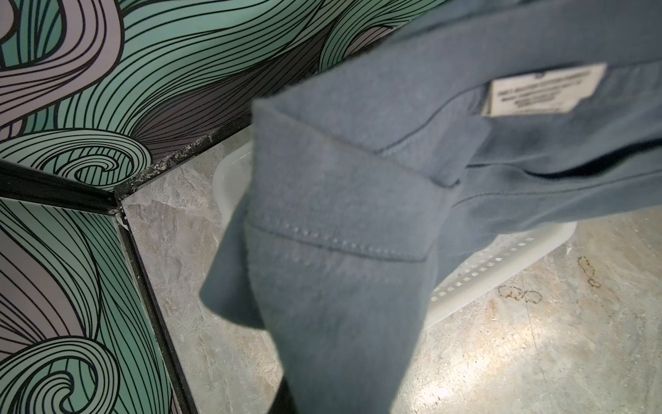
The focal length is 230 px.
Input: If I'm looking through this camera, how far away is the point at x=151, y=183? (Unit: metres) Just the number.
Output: 0.407
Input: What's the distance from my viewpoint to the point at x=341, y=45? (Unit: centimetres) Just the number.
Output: 40.3
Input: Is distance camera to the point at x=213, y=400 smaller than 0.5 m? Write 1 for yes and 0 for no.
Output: 1
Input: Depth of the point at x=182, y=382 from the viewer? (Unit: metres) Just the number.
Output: 0.351
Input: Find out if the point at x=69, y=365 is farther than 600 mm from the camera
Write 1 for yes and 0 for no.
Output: 0
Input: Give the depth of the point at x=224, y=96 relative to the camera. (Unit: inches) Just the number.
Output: 14.7
